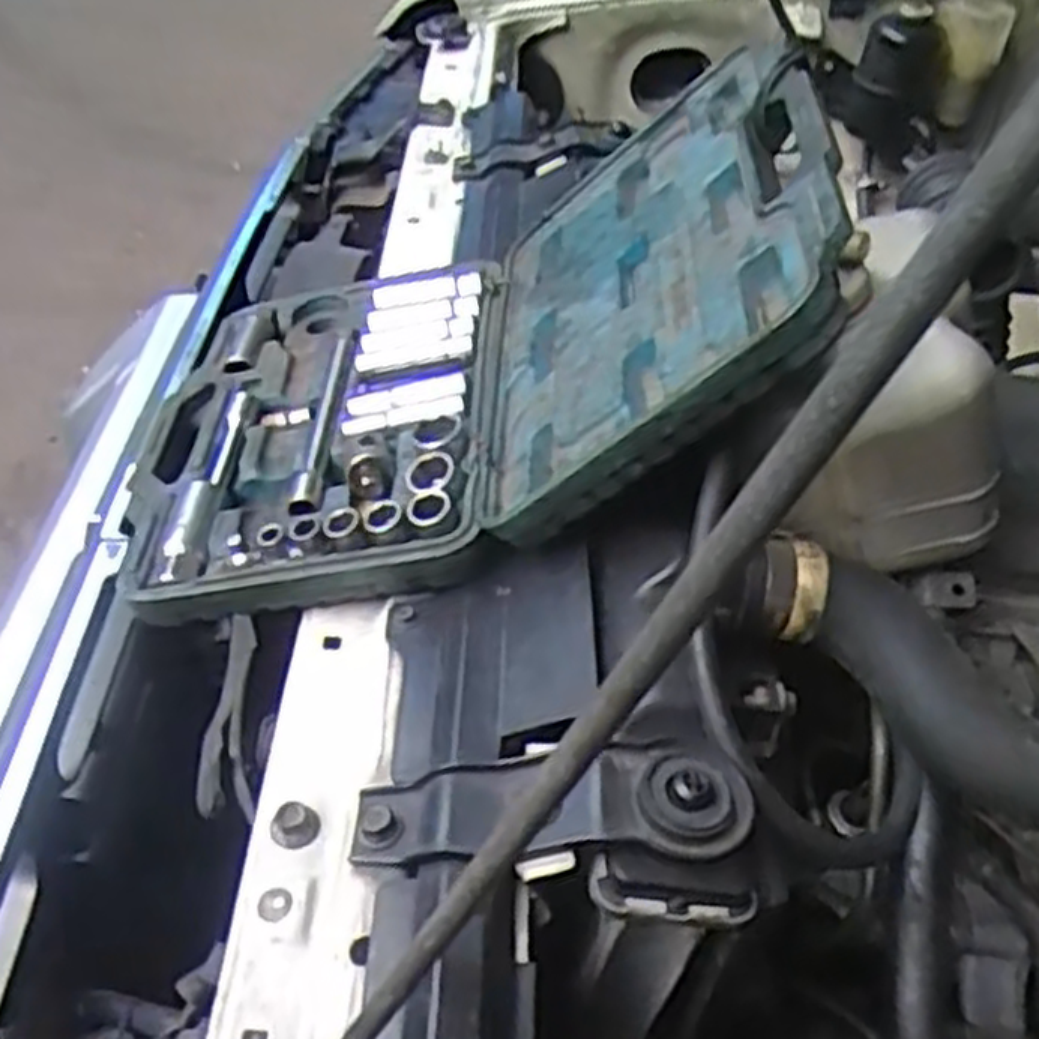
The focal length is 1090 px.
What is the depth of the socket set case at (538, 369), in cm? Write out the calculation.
Endpoints: (128, 556), (839, 191)
Real size: about 40.1 cm
Size in pixels = sqrt((839 - 128)^2 + (556 - 191)^2) = 799 px
Distance from the camera = focal length * real size / size in pixels = 1090 * 40.1 / 799 = 54.7 cm
